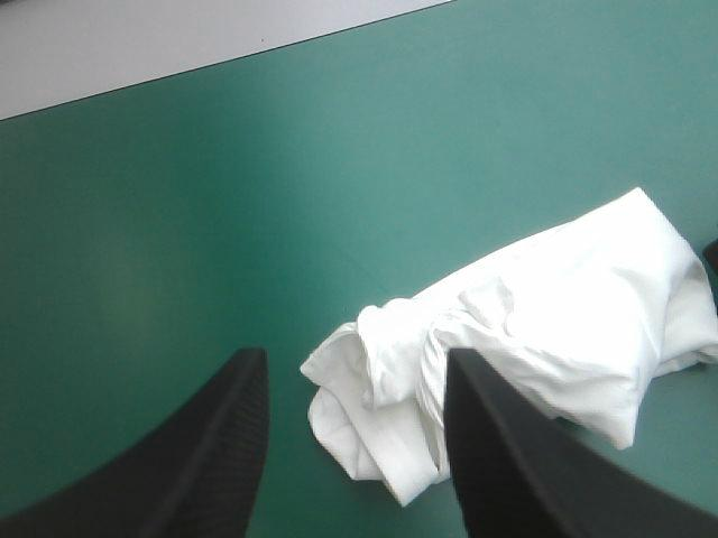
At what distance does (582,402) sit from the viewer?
0.312 meters

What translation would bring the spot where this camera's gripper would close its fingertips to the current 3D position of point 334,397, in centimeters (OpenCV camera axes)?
(-1.5, 7.6, 26.2)

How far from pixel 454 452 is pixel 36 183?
0.536 meters

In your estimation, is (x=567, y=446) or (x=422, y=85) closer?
(x=567, y=446)

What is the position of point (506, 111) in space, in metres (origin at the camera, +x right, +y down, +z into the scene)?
(0.141, -0.121, 0.518)

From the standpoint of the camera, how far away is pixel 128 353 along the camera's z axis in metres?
0.443

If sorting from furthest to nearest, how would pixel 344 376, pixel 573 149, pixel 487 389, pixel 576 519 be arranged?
pixel 573 149 → pixel 344 376 → pixel 487 389 → pixel 576 519

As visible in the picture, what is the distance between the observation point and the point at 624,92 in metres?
0.515

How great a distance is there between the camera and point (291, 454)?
397mm

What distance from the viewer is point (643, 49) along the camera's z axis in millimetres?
536

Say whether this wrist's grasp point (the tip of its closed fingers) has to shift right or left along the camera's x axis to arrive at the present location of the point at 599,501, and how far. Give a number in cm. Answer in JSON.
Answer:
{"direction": "right", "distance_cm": 2.7}

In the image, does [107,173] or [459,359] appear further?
[107,173]

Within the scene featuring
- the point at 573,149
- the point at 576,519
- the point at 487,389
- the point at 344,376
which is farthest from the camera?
the point at 573,149

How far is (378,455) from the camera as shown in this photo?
0.346 m

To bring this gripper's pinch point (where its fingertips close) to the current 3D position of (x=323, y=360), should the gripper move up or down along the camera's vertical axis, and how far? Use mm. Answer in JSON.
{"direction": "down", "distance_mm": 48}

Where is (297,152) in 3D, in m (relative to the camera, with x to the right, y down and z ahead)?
(-0.053, -0.083, 0.519)

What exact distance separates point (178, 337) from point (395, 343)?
19.7 centimetres

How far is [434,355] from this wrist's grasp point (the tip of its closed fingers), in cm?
20.4

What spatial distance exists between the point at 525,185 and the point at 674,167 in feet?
0.408

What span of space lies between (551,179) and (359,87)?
20.3cm

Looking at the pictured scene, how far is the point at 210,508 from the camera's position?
78 millimetres

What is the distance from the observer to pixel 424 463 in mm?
344

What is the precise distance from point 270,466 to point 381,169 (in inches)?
10.35

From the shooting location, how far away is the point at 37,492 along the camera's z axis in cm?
40.2

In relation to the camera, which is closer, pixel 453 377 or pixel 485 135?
pixel 453 377

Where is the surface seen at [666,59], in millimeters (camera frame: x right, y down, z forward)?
(294, -171, 527)

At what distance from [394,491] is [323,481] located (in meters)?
0.069
